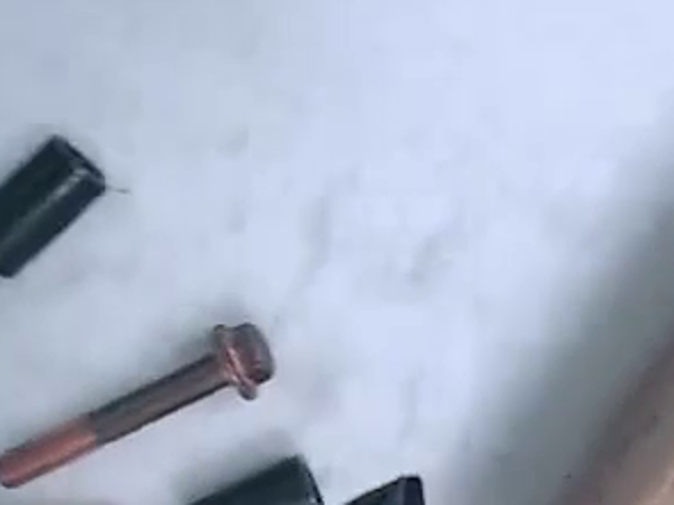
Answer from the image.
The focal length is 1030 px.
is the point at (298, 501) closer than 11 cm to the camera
No
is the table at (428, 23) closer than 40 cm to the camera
Yes
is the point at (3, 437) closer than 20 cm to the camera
No
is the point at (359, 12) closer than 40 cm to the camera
Yes
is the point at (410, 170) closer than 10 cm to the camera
No
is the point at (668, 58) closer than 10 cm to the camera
No
